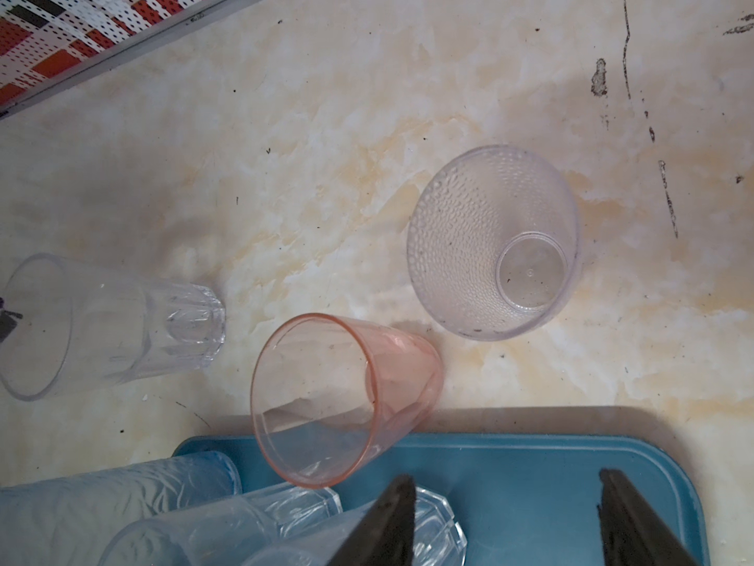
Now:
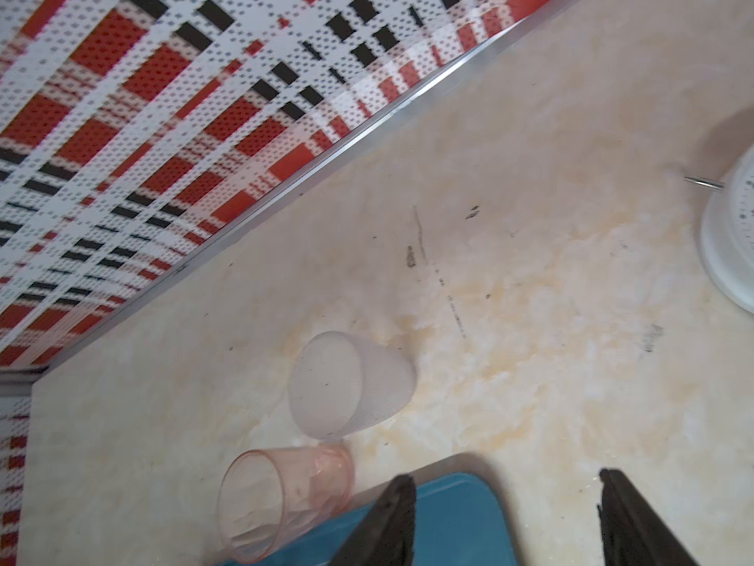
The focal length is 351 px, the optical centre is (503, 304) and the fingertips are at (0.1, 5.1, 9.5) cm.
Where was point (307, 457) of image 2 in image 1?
[395, 345]
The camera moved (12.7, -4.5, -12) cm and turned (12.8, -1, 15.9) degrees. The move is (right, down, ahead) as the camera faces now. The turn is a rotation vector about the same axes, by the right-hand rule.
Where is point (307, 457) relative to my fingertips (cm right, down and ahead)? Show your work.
In image 1: (395, 345)
Lens distortion: small
Corrected for the turn = (395, 345) rotated by (-12.8, 1, -15.9) degrees = (423, 456)
Parallax in x = 423 - 307 = 116 px
Pixels from centre = 423 - 503 = -80 px
Depth = (focal length × move right - pixels from centre × move ahead) / parallax = (351 × 12.7 - (-80) × (-12)) / 116 = (4457.7 - 960) / 116 = 3497.7 / 116 = 30.2 cm
Right of the camera ≈ -16.9 cm
Down from the camera ≈ 12.3 cm
From the fingertips = (right, down, depth) - fingertips = (-16.9, 12.3, 30.2) - (0.1, 5.1, 9.5) = (-17.0, 7.2, 20.7) cm
Between the fingers? no
